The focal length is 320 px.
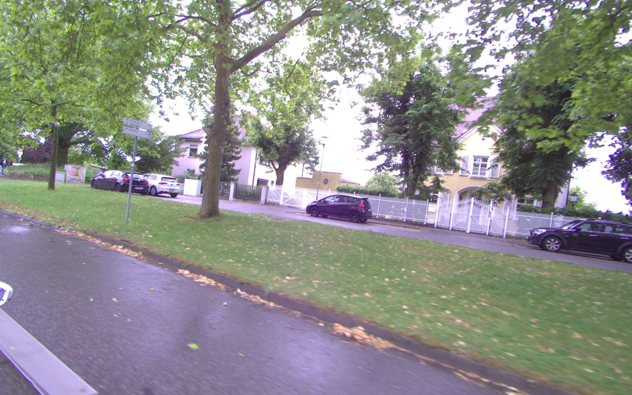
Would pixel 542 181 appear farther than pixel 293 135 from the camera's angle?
No

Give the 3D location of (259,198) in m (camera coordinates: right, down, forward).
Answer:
(-5.00, -0.68, 28.13)

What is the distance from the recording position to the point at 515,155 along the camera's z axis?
23.1 meters

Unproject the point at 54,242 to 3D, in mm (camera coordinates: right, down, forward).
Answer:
(-5790, 757, 7138)

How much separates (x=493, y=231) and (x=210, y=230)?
1738 centimetres

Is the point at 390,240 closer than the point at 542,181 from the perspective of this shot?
Yes

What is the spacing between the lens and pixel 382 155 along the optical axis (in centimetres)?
2282

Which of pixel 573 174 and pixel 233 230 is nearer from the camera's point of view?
pixel 233 230

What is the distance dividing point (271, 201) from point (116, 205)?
14817 millimetres

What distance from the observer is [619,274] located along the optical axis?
8339mm

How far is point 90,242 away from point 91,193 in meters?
12.2

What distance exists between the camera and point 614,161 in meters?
20.3

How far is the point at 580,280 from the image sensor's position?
713cm

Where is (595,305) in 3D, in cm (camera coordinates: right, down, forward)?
(476, 164, 557)

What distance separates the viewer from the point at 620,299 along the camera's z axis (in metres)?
5.93

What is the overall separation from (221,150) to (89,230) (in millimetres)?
4401

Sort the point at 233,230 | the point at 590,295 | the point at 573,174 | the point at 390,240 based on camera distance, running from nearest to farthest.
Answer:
the point at 590,295 → the point at 233,230 → the point at 390,240 → the point at 573,174

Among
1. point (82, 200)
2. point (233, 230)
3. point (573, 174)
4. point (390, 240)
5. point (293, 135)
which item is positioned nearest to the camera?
point (233, 230)

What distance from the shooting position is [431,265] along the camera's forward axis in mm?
7613

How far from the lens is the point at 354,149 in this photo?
23963 mm

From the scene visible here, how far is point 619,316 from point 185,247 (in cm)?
816

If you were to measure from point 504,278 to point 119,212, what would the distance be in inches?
464

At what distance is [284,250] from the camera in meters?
7.79
